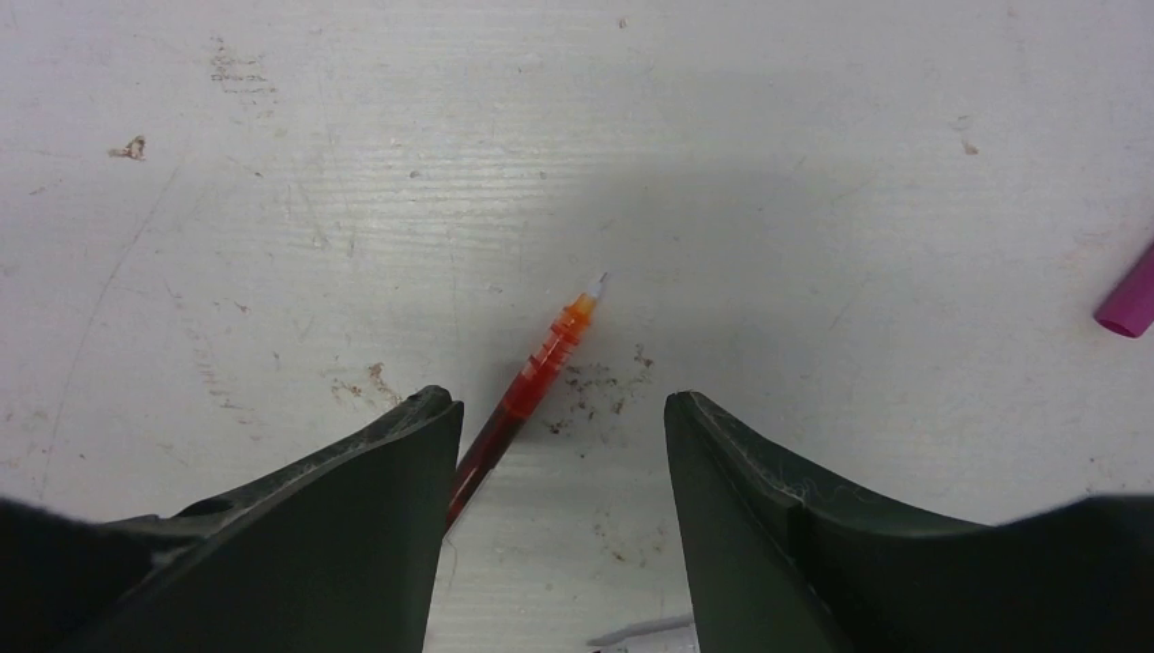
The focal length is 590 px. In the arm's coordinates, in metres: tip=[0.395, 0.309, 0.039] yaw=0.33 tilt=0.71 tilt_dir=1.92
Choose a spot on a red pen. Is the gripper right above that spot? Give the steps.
Red pen: pixel (527, 391)
Spot straight below the gripper: (563, 375)
Error right in the picture ≈ -0.011 m
Error up in the picture ≈ -0.005 m
Picture right, in the arm's axes = (cos(yaw), sin(yaw)) = (cos(0.33), sin(0.33)) = (0.946, 0.324)
Picture up, in the arm's axes = (-sin(yaw), cos(yaw)) = (-0.324, 0.946)
Move = error right * picture right + error up * picture up = -0.011 * (0.946, 0.324) + (-0.005) * (-0.324, 0.946) = (-0.009, -0.008) m
New position = tip + move = (0.395, 0.309) + (-0.009, -0.008) = (0.386, 0.301) m
Distance to move = sqrt((-0.009)^2 + (-0.008)^2) = 0.012 m
Lined up (within 0.02 m)? 0.012 < 0.02, so yes
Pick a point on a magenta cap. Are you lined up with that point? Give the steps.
Magenta cap: pixel (1123, 313)
Spot straight below the gripper: (563, 375)
Error right in the picture ≈ 0.159 m
Error up in the picture ≈ 0.019 m
Picture right, in the arm's axes = (cos(yaw), sin(yaw)) = (cos(0.33), sin(0.33)) = (0.946, 0.324)
Picture up, in the arm's axes = (-sin(yaw), cos(yaw)) = (-0.324, 0.946)
Move = error right * picture right + error up * picture up = 0.159 * (0.946, 0.324) + 0.019 * (-0.324, 0.946) = (0.144, 0.069) m
New position = tip + move = (0.395, 0.309) + (0.144, 0.069) = (0.539, 0.378) m
Distance to move = sqrt(0.144^2 + 0.069^2) = 0.160 m
Lined up (within 0.02 m)? 0.160 >= 0.02, so no
